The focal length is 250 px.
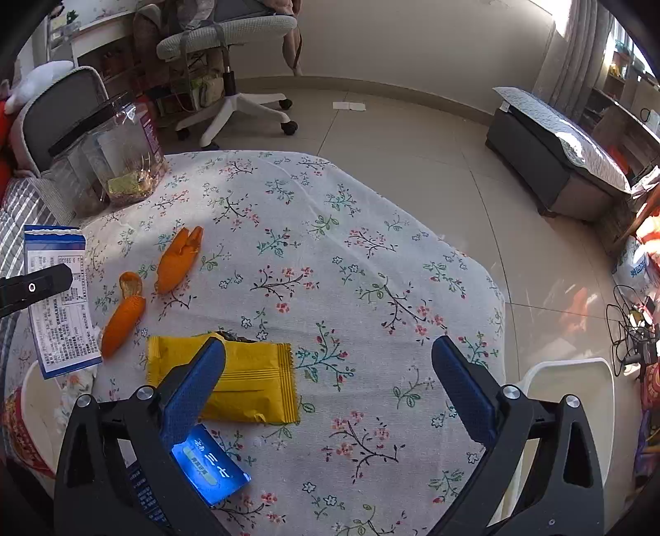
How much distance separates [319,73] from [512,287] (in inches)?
60.72

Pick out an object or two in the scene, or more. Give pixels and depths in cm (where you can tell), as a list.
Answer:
- red-and-white paper cup (25, 412)
- white bin (569, 388)
- blue card (210, 466): 11.3 cm
- office chair (241, 31)
- yellow wrapper (248, 379): 15.9 cm

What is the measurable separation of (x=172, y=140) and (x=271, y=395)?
4.109 ft

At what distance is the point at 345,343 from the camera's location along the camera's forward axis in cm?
19.2

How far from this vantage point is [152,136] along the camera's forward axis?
27.3cm

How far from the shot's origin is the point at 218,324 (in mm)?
199

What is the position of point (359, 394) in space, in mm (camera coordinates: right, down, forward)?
(21, 90, 167)

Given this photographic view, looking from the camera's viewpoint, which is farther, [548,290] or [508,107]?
[508,107]

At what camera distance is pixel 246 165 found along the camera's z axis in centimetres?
32.6

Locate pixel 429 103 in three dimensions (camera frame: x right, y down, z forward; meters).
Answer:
(0.615, -1.026, 1.245)

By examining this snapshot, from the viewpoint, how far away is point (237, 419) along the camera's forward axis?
150mm

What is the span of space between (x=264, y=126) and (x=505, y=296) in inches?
42.43

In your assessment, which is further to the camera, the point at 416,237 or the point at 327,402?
the point at 416,237

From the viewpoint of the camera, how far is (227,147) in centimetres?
83.9

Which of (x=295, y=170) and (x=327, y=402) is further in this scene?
(x=295, y=170)

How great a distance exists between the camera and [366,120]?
1.019 meters

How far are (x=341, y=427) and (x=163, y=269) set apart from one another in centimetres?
20.3

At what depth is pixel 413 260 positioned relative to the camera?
0.815 feet
